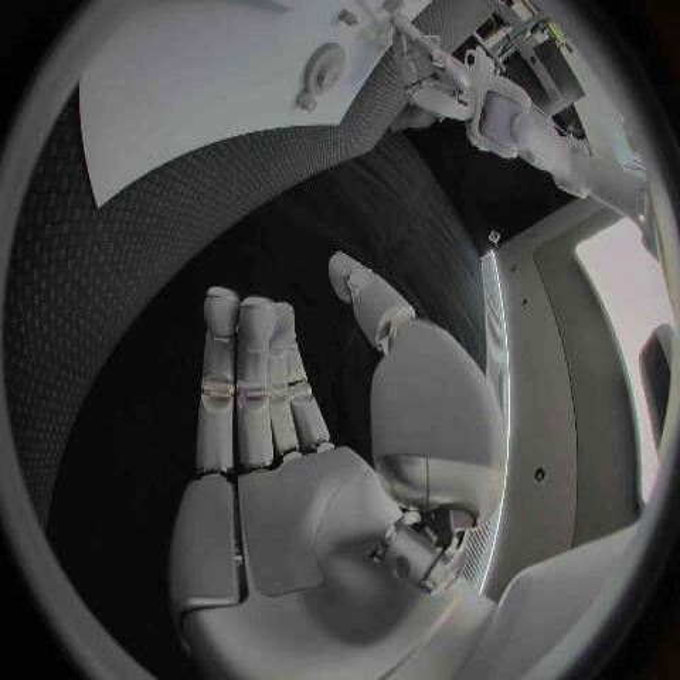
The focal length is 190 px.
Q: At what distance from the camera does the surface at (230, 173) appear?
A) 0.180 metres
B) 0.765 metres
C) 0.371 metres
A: A
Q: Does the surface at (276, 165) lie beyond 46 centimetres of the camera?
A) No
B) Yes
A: A
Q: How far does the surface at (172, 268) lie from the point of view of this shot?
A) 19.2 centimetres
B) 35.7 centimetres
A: A
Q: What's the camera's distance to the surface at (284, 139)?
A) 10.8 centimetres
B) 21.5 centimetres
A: B
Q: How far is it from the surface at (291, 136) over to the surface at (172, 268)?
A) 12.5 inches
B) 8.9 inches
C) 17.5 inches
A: B
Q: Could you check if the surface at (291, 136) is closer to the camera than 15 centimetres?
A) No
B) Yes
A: A
